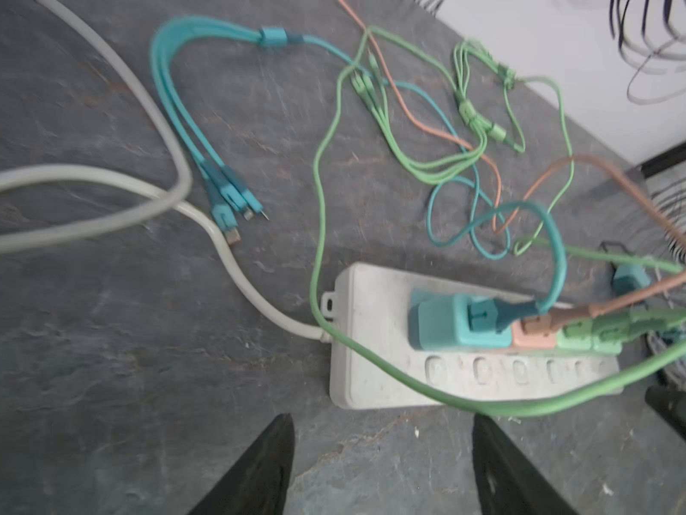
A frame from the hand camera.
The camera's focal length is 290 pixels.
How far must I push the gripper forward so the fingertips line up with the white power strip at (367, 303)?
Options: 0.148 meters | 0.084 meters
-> 0.084 meters
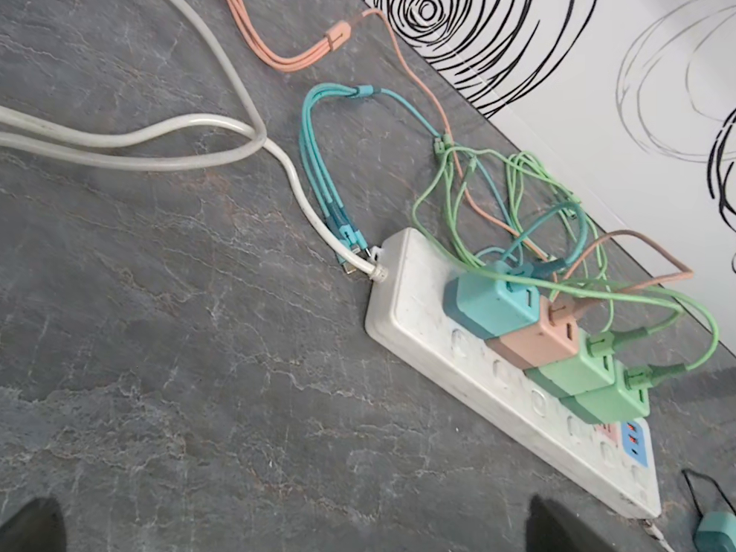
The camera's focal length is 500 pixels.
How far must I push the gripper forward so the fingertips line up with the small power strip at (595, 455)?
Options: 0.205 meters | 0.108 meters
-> 0.205 meters
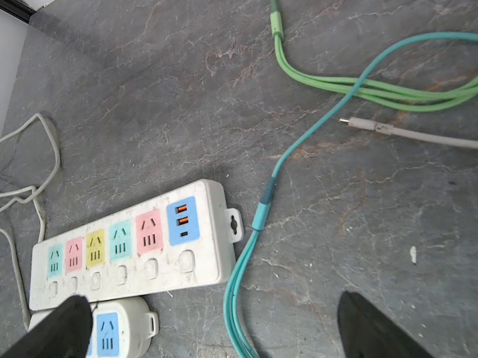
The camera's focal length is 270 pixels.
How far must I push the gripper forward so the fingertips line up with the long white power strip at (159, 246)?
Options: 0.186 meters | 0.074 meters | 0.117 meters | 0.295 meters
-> 0.117 meters
